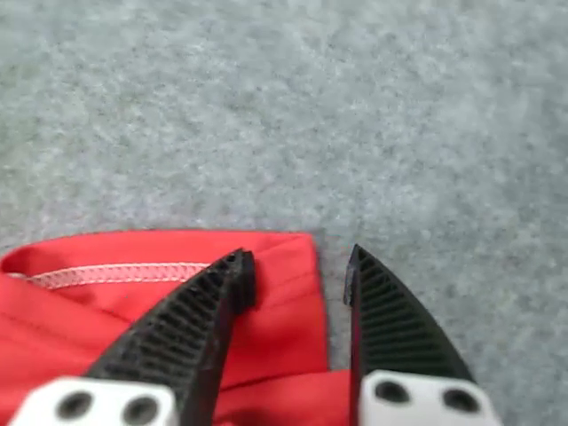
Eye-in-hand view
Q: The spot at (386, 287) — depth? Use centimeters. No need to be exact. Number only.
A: 11
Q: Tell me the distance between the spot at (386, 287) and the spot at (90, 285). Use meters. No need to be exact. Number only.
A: 0.09
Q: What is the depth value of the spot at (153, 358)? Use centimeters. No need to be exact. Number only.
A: 9
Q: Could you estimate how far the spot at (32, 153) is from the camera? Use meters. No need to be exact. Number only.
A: 0.14
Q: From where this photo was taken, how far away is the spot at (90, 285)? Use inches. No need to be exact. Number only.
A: 5
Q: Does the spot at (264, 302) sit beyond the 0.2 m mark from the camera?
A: no
